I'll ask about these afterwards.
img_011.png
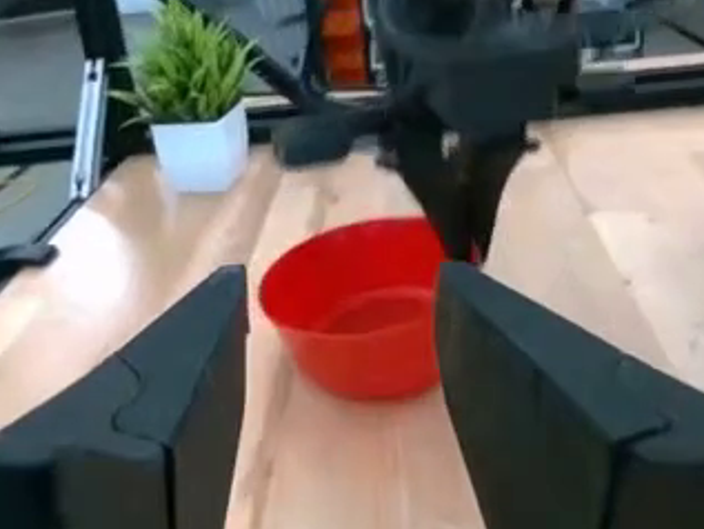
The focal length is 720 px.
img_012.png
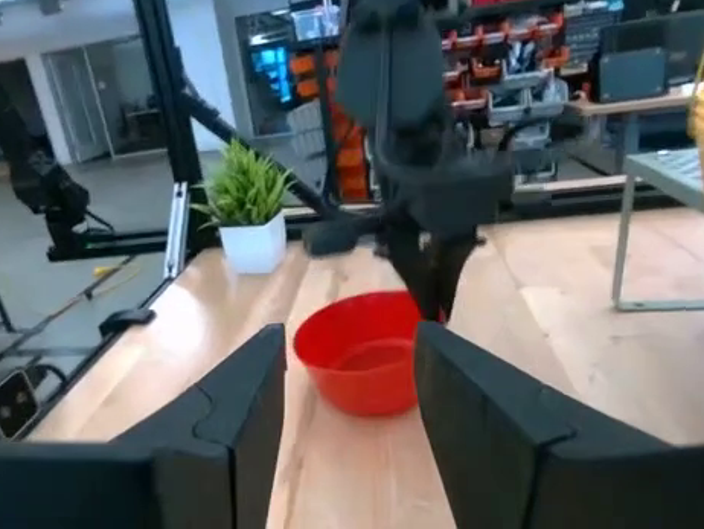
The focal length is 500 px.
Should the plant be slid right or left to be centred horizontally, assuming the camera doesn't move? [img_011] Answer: right
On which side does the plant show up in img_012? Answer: left
